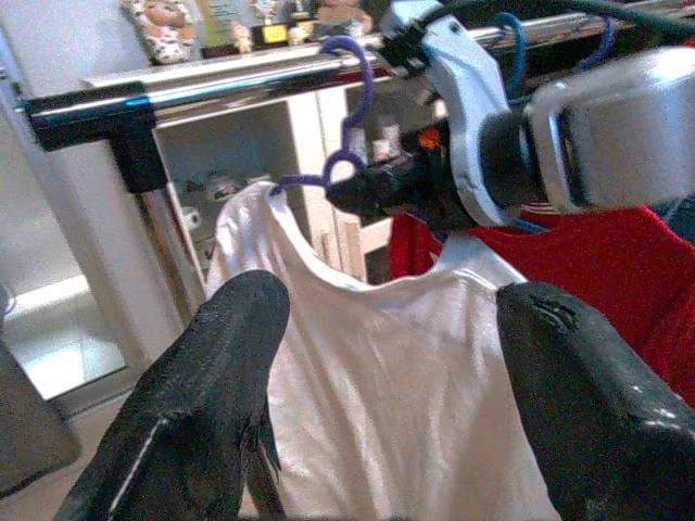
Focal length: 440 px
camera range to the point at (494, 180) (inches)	8.4
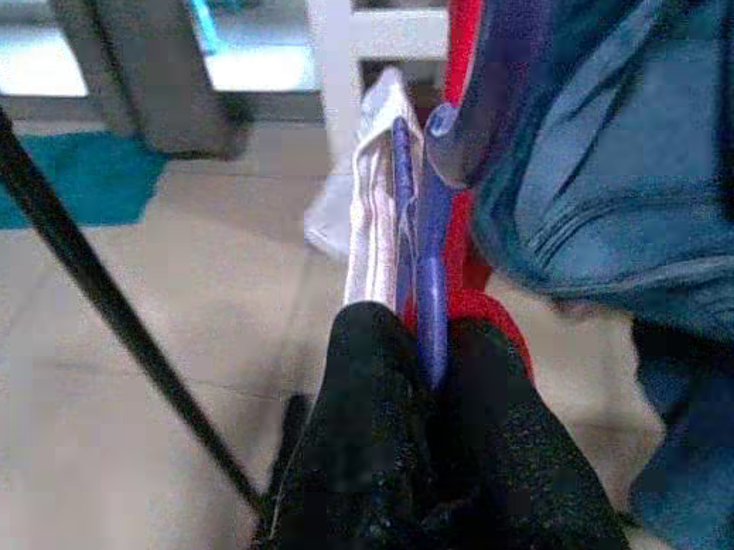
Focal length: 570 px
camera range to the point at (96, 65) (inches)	42.9
